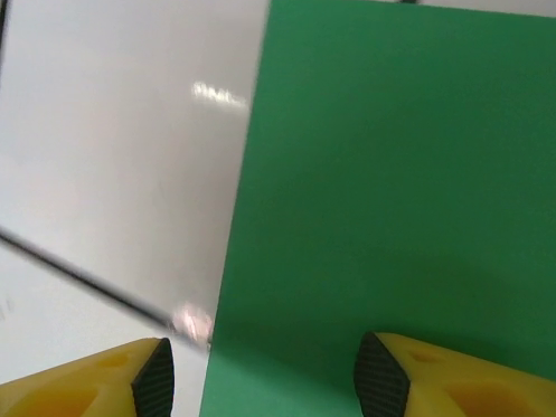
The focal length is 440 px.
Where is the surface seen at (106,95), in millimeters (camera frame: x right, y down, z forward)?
(-42, -28, 105)

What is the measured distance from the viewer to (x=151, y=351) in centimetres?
8.3

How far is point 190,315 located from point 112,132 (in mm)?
49

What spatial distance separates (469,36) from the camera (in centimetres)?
7.7

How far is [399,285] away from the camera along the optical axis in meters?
0.09

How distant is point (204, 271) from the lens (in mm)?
104

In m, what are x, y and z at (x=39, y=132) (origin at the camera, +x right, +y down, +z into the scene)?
(-0.063, -0.020, 0.113)

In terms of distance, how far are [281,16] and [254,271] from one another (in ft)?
0.17

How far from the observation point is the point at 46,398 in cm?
7.0

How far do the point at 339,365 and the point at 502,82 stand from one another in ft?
0.21

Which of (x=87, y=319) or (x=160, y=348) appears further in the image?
(x=87, y=319)

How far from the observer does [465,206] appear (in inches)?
3.27

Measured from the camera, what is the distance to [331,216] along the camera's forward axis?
90 mm

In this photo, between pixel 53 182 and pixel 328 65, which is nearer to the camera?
pixel 328 65

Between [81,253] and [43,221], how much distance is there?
1.5 centimetres

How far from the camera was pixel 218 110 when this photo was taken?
96mm

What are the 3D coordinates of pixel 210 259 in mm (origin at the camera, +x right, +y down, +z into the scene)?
(-16, 12, 103)

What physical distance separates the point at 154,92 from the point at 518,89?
74 mm

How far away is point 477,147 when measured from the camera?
0.263 feet

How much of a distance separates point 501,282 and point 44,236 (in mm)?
111
